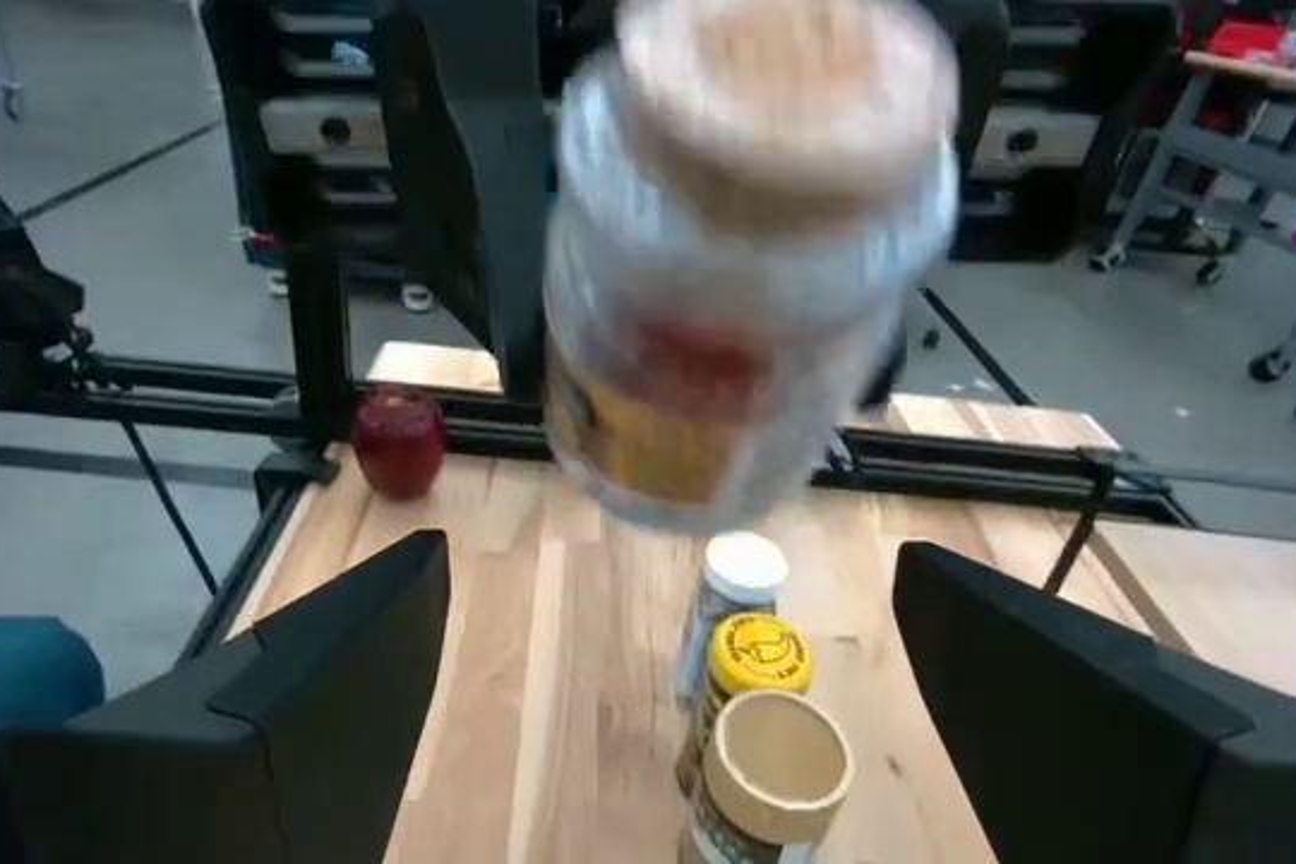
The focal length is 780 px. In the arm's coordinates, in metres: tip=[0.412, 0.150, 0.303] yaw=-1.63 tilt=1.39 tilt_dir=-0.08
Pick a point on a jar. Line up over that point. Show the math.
Jar: pixel (757, 265)
Where the gripper would land: (678, 568)
Gap right in the image ~ -0.001 m
Gap up in the image ~ -0.019 m (as if seen from straight overhead; perspective puts the point's pixel above the landing spot)
Image right, in the arm's axes = (cos(yaw), sin(yaw)) = (cos(-1.63), sin(-1.63)) = (-0.059, -0.998)
Image up, in the arm's axes = (-sin(yaw), cos(yaw)) = (0.998, -0.059)
Move = gap right * image right + gap up * image up = -0.001 * (-0.059, -0.998) + (-0.019) * (0.998, -0.059) = (-0.019, 0.002) m
New position = tip + move = (0.412, 0.150) + (-0.019, 0.002) = (0.393, 0.152) m
Length of the move = sqrt((-0.019)**2 + 0.002**2) = 0.019 m
Already lined up (within 0.02 m)? 0.019 < 0.02, so yes
